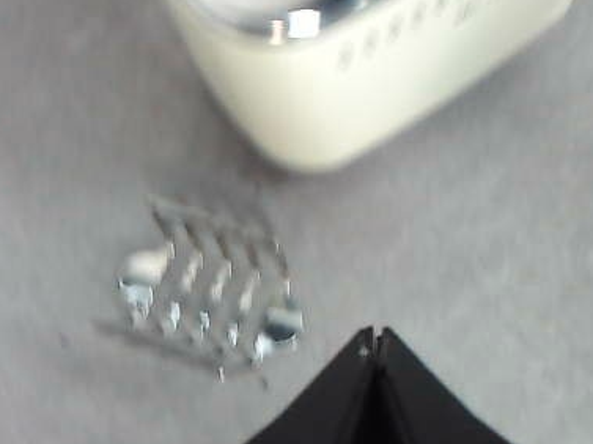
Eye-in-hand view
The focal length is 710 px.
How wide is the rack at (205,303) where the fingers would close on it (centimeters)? 11.8
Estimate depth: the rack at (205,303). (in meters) 0.439
